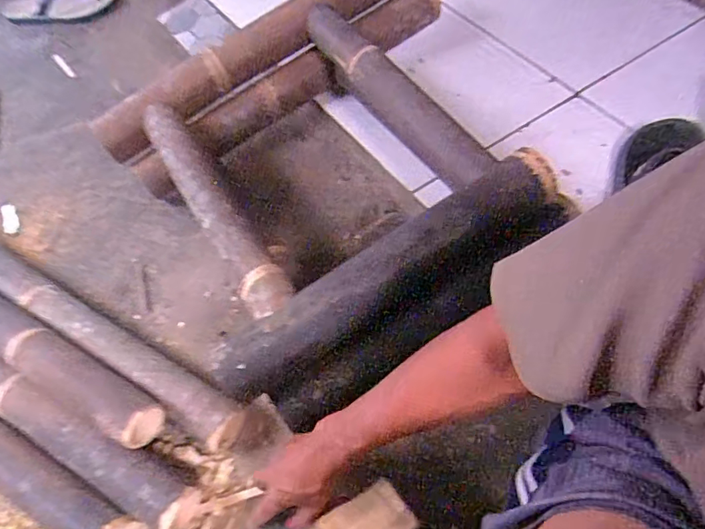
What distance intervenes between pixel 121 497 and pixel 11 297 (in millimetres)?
380

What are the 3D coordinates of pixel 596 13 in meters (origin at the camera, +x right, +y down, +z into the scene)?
(0.554, -0.568, 1.175)

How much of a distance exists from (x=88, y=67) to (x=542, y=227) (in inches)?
41.39

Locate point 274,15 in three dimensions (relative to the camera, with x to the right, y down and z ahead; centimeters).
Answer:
(-14.1, -44.1, 90.5)

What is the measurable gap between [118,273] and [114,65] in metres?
0.550

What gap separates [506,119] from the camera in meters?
1.085

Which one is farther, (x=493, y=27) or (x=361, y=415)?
(x=493, y=27)

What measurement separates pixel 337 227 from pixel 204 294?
259 mm

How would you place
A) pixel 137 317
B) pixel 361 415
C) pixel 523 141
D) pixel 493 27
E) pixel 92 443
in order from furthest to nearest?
pixel 493 27
pixel 523 141
pixel 137 317
pixel 92 443
pixel 361 415

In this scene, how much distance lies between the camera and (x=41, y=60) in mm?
1155

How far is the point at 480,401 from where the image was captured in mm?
432

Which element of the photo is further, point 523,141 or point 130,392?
point 523,141

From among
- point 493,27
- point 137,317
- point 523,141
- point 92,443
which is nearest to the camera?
point 92,443

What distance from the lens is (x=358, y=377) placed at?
64.6cm

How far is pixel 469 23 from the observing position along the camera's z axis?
1.117 m

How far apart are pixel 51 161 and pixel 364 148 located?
645 millimetres

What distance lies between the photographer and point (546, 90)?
1.045 meters

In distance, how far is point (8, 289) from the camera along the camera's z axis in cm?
75.8

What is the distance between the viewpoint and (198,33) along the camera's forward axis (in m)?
1.135

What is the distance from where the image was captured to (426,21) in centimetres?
104.3

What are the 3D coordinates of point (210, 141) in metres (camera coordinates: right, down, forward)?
(-0.250, -0.212, 0.867)

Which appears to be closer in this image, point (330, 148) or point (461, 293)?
point (461, 293)

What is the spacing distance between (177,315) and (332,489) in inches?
16.73
